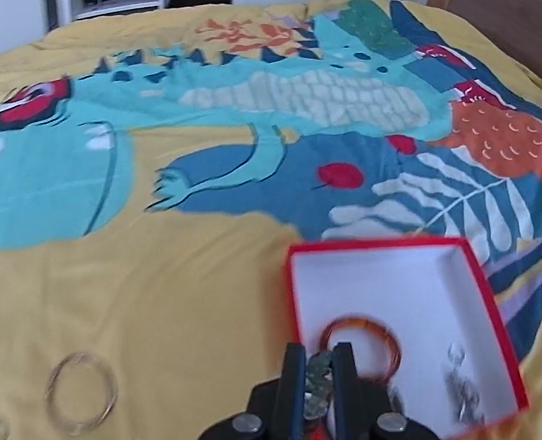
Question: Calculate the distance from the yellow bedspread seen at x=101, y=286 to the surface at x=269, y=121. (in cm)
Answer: Looks like 34.2 centimetres.

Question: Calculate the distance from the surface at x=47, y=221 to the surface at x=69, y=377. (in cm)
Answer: Looks like 19.9 centimetres.

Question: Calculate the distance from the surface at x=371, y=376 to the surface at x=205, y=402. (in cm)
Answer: Looks like 14.8 centimetres.

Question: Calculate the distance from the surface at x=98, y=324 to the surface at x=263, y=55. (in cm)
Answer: Looks like 63.0 centimetres.

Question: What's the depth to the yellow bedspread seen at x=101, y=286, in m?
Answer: I'd estimate 0.336 metres.

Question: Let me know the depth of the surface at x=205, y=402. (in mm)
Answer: 272 millimetres.

